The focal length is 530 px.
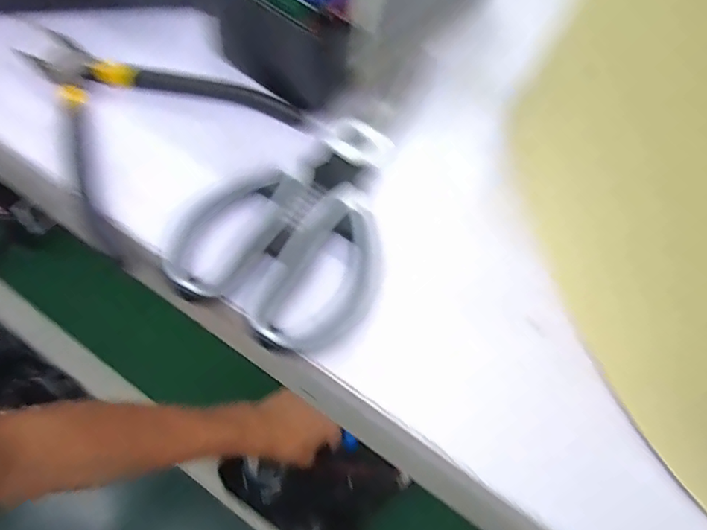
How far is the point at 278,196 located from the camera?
9.45 inches

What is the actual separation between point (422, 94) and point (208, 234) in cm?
14.0

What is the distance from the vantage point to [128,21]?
305 millimetres

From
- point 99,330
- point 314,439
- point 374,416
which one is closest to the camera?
point 374,416

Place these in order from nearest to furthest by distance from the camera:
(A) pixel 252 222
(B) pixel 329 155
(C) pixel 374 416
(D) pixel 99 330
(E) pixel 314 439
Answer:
(C) pixel 374 416 → (A) pixel 252 222 → (B) pixel 329 155 → (E) pixel 314 439 → (D) pixel 99 330

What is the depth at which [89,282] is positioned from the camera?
30.71 inches

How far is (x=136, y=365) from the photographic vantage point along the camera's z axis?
832 millimetres

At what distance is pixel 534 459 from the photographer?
224 mm

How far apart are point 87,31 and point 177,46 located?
0.053 metres

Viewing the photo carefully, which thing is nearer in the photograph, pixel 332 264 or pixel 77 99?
pixel 332 264

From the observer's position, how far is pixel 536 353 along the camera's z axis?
239mm

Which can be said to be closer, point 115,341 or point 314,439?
point 314,439

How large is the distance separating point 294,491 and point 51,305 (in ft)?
1.560

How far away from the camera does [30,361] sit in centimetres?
65.3

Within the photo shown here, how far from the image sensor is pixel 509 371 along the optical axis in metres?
0.239

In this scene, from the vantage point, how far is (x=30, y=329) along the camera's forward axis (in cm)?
70.4

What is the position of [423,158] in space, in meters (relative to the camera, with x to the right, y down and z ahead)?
(0.036, -0.056, 0.288)

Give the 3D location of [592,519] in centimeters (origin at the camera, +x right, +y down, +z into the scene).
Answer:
(9.3, 10.0, 21.1)

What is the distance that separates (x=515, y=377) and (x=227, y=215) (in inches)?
5.81

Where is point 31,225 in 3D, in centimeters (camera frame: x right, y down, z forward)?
(-46.9, -5.7, 73.0)

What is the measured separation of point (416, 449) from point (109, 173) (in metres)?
0.189

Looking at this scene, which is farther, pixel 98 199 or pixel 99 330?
pixel 99 330

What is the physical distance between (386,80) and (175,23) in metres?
0.132
